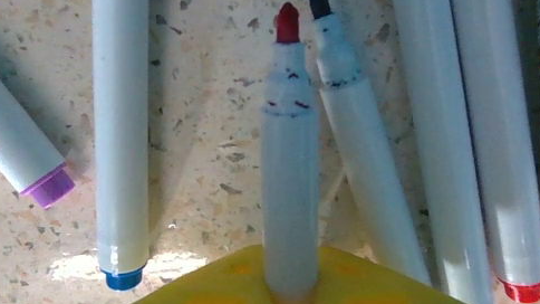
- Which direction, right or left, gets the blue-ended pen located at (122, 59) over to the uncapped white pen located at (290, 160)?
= right
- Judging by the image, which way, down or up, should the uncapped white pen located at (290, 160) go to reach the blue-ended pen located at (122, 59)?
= up
